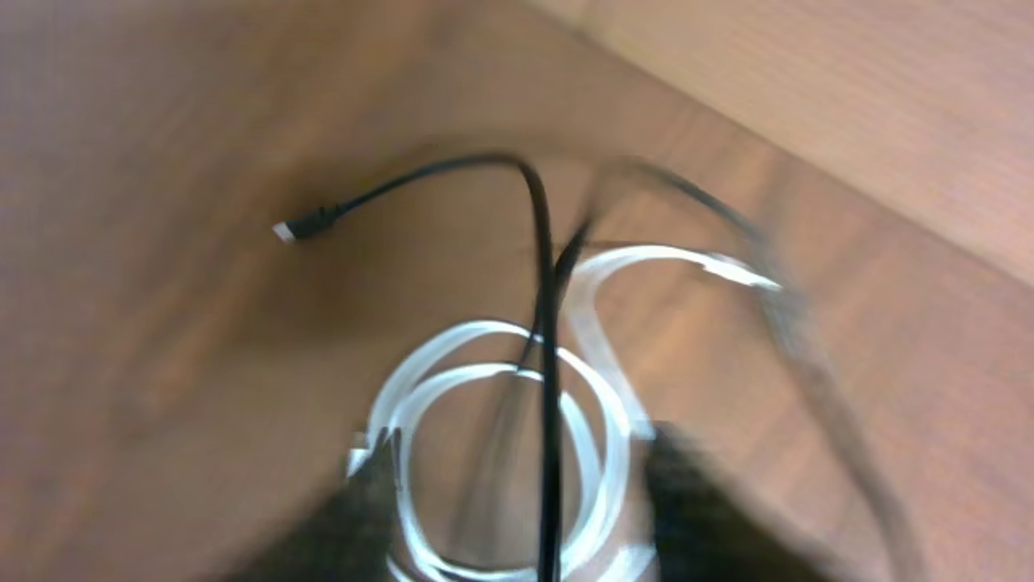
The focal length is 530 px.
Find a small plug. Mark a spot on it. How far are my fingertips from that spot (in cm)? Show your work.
Where the fingertips would meet: pixel (511, 481), depth: about 9.5 cm
Small plug: pixel (296, 228), depth: about 24.5 cm
Ahead = object depth - fingertip depth = 24.5 - 9.5 = 15.0 cm
Right of the fingertips: about -10.1 cm
Down from the fingertips: about -6.3 cm
Straight-line distance = sqrt(ahead^2 + right^2 + down^2) = sqrt(15.0^2 + (-10.1)^2 + (-6.3)^2) = 19.1 cm
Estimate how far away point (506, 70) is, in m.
0.275
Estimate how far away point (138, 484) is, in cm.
21.2
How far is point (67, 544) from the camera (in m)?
0.205
